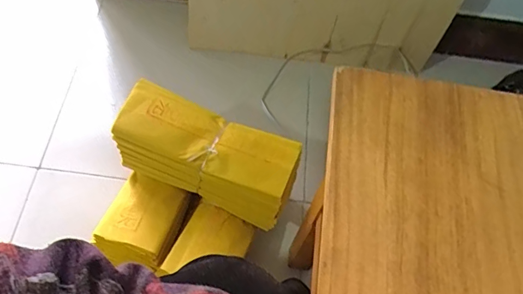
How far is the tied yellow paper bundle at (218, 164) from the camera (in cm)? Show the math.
Edges: (119, 112), (291, 190)
Real size: about 34.8 cm
Apparent size = sqrt((291 - 119)^2 + (190 - 112)^2) = 189 px
Focal length: about 430 px
Distance = focal length * real size / apparent size = 430 * 34.8 / 189 = 79.2 cm
